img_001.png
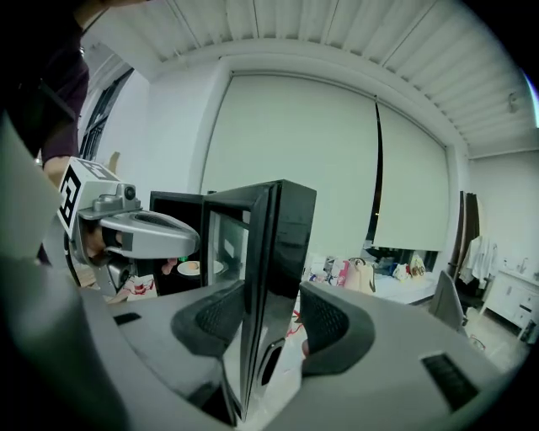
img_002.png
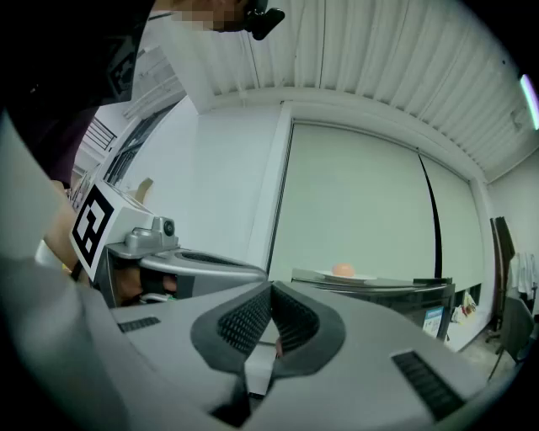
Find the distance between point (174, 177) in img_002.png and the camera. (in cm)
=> 100.6 cm
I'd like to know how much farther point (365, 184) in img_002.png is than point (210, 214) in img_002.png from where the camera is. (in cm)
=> 12.9 cm
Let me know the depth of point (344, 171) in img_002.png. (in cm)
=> 101.9 cm
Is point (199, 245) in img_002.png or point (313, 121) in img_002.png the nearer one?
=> point (199, 245) in img_002.png
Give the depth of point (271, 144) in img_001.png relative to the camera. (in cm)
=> 106.7 cm
